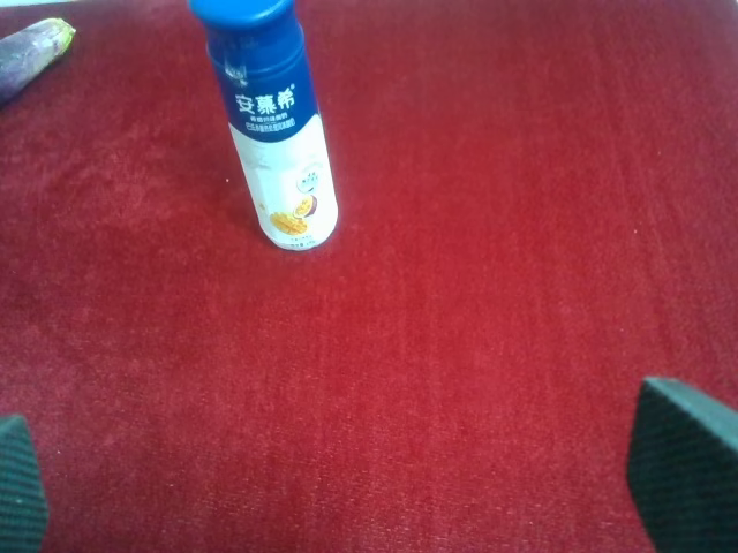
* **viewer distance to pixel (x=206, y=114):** 52.4 cm
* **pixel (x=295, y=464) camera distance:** 37.9 cm
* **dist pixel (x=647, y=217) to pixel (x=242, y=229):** 26.2 cm
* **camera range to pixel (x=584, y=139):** 49.4 cm
